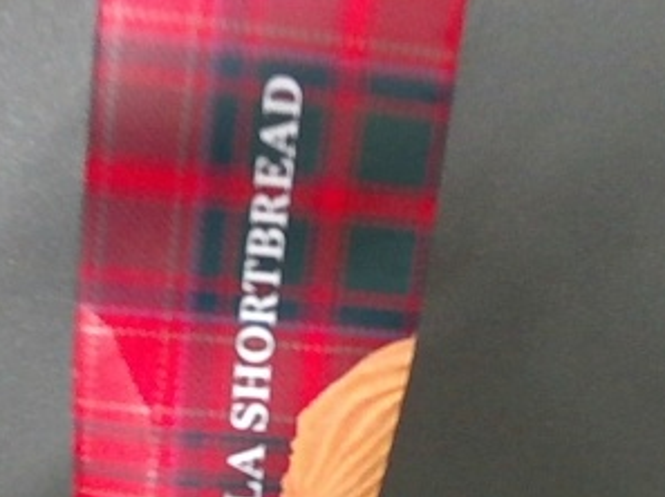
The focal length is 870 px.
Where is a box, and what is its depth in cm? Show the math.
Pixel: (258, 368)
Edge pixels: (74, 347), (407, 375)
Size in the image = √((407 − 74)² + (375 − 347)²) = 334 px
Physical size ≈ 4.1 cm
Depth = focal length × physical size / size in the image = 870 × 4.1 / 334 = 10.7 cm
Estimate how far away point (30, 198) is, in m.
0.186
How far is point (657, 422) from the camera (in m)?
0.212
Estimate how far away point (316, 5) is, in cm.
9.8
